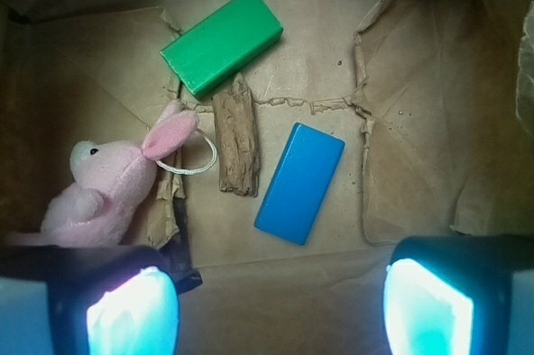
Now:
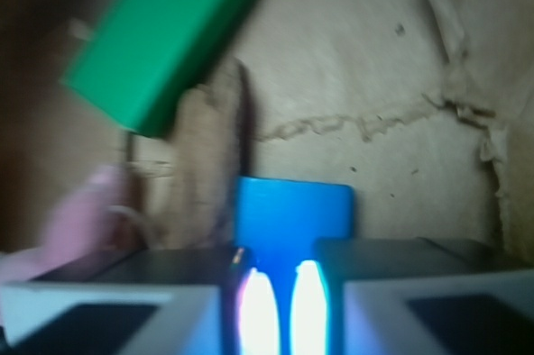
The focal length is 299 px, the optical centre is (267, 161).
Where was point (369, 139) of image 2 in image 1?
[314, 113]
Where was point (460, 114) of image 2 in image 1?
[356, 110]
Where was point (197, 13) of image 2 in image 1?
[243, 29]
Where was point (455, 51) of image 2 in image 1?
[360, 83]
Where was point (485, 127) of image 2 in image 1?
[366, 118]
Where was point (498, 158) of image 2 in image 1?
[367, 132]
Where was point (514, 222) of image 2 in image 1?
[369, 161]
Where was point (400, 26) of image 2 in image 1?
[340, 61]
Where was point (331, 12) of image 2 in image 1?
[309, 44]
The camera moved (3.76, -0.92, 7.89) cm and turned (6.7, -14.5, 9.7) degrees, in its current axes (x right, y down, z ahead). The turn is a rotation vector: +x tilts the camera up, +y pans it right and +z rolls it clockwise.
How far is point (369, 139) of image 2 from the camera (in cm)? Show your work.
Match in image 1: (314, 113)
Lens distortion: small
Corrected for the turn = (314, 113) rotated by (-6.7, 14.5, -9.7) degrees = (388, 132)
Disparity in x = 388 − 369 = 19 px
Pixels from centre = 388 − 267 = 121 px
Depth = (focal length × move right − pixels from centre × move ahead) ÷ disparity = (299 × 3.76 − 121 × 7.89) ÷ 19 = (1124.24 − 954.69) ÷ 19 = 169.55 ÷ 19 = 8.9 cm
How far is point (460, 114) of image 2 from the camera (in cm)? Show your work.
Match in image 1: (356, 110)
Lens distortion: too large to triangulate
Depth ≈ 7.6 cm
